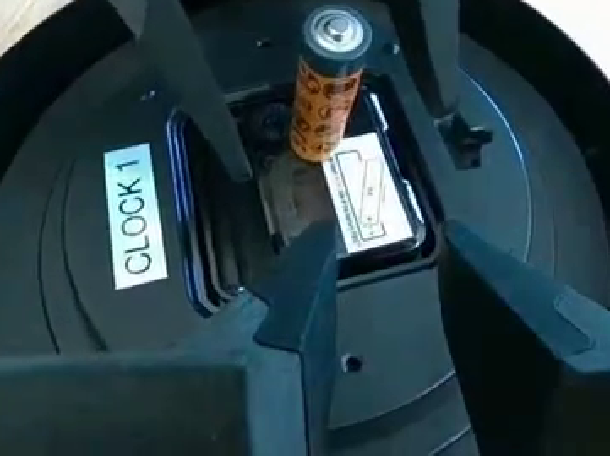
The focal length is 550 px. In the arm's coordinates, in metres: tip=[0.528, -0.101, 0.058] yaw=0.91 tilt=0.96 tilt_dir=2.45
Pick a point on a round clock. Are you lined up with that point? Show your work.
Round clock: at (59, 269)
Going straight down, the gripper lands at: (381, 301)
Gap right in the image ~ -0.081 m
Gap up in the image ~ 0.008 m
Image right, in the arm's axes = (cos(yaw), sin(yaw)) = (cos(0.91), sin(0.91)) = (0.614, 0.790)
Image up, in the arm's axes = (-sin(yaw), cos(yaw)) = (-0.790, 0.614)
Move = gap right * image right + gap up * image up = -0.081 * (0.614, 0.790) + 0.008 * (-0.790, 0.614) = (-0.056, -0.059) m
Target = tip + move = (0.528, -0.101) + (-0.056, -0.059) = (0.472, -0.160) m
Distance to move = sqrt((-0.056)**2 + (-0.059)**2) = 0.081 m
Lined up (within 0.02 m)? 0.081 >= 0.02, so no
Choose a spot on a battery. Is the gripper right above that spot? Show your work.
Battery: at (323, 93)
Going straight down, the gripper lands at: (381, 301)
Gap right in the image ~ -0.015 m
Gap up in the image ~ 0.034 m
Image right, in the arm's axes = (cos(yaw), sin(yaw)) = (cos(0.91), sin(0.91)) = (0.614, 0.790)
Image up, in the arm's axes = (-sin(yaw), cos(yaw)) = (-0.790, 0.614)
Move = gap right * image right + gap up * image up = -0.015 * (0.614, 0.790) + 0.034 * (-0.790, 0.614) = (-0.036, 0.009) m
Target = tip + move = (0.528, -0.101) + (-0.036, 0.009) = (0.492, -0.092) m
Distance to move = sqrt((-0.036)**2 + 0.009**2) = 0.037 m
Lined up (within 0.02 m)? 0.037 >= 0.02, so no
